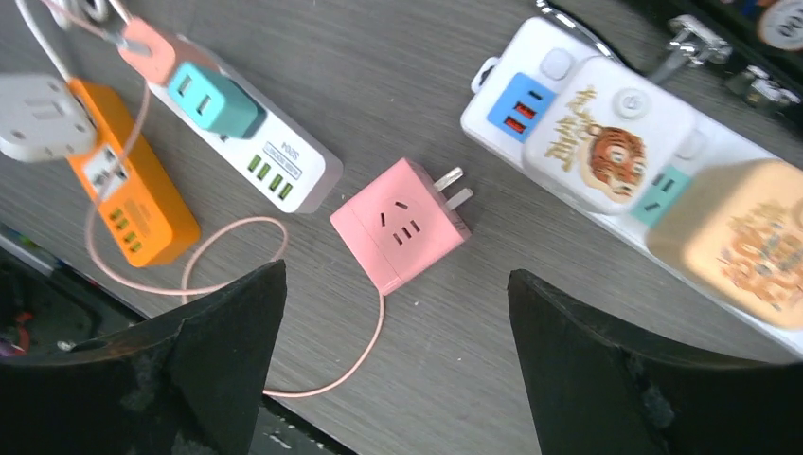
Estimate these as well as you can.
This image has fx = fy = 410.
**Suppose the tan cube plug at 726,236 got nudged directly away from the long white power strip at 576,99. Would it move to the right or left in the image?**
right

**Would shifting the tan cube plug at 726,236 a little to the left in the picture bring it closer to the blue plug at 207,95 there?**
yes

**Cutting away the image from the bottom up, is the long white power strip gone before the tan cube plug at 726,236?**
no

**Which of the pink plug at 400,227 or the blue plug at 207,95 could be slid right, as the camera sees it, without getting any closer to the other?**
the pink plug

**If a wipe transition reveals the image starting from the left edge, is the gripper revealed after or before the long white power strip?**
before

